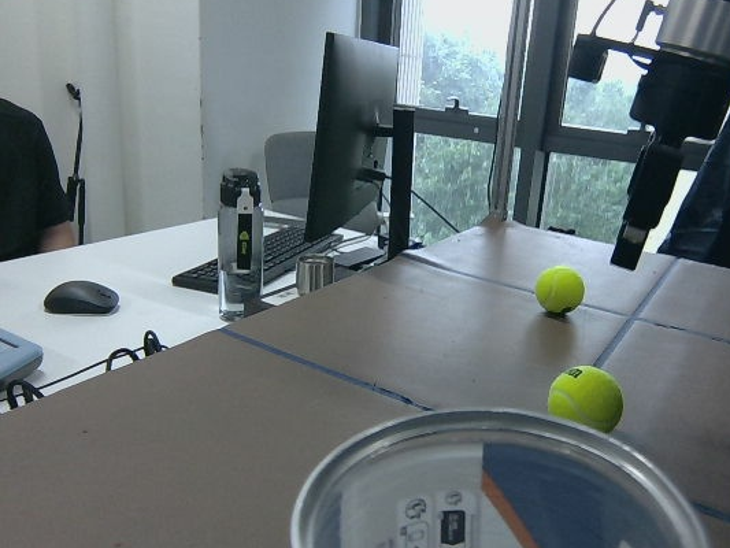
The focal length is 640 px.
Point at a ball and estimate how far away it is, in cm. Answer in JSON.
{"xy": [585, 395], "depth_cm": 56.4}
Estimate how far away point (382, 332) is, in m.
0.79
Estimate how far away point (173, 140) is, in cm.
223.7
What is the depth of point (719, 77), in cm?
43.3
